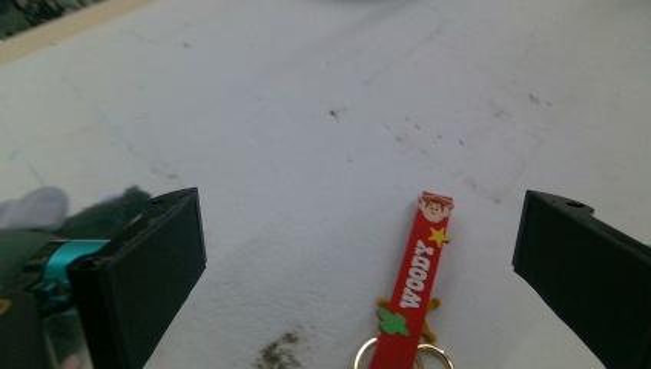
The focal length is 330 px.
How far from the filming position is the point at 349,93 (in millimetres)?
249

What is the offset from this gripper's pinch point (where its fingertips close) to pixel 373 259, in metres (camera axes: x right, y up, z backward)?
(0.016, -0.031, -0.061)

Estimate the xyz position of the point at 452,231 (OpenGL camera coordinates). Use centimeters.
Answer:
(6.9, -2.6, -18.2)

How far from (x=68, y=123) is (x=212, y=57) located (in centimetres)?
11.8

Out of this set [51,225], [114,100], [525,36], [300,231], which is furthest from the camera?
[525,36]

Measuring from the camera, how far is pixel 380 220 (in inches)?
7.37

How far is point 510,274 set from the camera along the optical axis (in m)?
0.168

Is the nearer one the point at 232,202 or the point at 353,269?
the point at 353,269

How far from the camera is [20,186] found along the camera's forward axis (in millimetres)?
208

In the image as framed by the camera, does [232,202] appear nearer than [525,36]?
Yes

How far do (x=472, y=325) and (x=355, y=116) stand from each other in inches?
5.78

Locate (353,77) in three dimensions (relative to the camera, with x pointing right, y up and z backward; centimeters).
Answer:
(2.2, 8.3, -25.9)

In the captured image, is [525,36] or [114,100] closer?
[114,100]

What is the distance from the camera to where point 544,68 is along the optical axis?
0.852 feet

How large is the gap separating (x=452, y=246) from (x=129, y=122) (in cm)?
23.0

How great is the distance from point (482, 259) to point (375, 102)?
12.9 cm

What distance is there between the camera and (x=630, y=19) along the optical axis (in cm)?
29.5

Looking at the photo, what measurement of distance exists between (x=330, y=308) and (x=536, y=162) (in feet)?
0.513

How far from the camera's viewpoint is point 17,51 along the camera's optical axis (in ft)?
0.968

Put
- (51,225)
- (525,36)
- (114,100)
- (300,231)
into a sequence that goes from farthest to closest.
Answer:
1. (525,36)
2. (114,100)
3. (300,231)
4. (51,225)

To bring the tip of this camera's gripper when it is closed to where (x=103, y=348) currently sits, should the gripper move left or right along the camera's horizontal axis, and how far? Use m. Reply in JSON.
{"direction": "left", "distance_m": 0.049}

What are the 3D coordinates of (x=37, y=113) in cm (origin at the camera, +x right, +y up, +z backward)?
(-21.4, 5.3, -24.6)

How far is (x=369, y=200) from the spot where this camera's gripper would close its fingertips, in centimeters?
8.3

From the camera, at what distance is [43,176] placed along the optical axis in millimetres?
212

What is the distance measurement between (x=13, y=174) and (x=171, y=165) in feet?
0.335

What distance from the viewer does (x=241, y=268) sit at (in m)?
0.174

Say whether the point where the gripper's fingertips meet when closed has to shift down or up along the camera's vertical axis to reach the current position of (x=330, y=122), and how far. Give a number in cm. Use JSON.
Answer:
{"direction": "up", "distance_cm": 5.1}
